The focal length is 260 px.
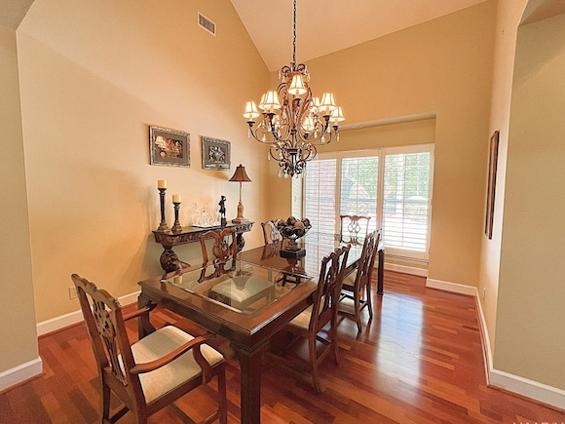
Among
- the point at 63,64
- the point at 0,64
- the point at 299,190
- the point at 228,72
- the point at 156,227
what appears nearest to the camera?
the point at 0,64

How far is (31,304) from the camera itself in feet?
5.96

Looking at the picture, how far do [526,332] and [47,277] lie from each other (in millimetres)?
3976

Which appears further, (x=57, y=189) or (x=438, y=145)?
(x=438, y=145)

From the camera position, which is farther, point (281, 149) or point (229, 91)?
point (229, 91)

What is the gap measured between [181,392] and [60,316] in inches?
82.2

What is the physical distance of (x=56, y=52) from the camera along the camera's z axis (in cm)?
229

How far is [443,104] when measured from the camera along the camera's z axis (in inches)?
138

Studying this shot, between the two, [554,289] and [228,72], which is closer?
[554,289]

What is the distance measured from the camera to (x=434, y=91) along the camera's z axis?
355 cm

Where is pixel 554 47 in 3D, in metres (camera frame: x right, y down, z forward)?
(1.71, -1.04, 1.68)

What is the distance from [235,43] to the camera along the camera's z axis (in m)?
4.17

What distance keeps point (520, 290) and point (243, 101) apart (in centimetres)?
426

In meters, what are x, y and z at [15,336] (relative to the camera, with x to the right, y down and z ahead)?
(-1.91, 0.89, 1.77)

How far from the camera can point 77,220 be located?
8.31 ft

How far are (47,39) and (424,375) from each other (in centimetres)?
429

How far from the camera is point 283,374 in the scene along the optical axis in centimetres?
199

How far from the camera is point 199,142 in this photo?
3697 mm

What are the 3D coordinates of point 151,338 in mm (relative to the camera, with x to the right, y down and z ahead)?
(-811, 776, 1562)

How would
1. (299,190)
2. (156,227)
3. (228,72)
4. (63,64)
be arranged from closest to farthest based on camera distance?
(63,64)
(156,227)
(228,72)
(299,190)

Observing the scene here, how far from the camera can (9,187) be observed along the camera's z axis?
165 cm

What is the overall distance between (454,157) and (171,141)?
12.3 feet

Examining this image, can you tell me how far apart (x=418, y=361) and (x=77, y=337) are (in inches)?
121
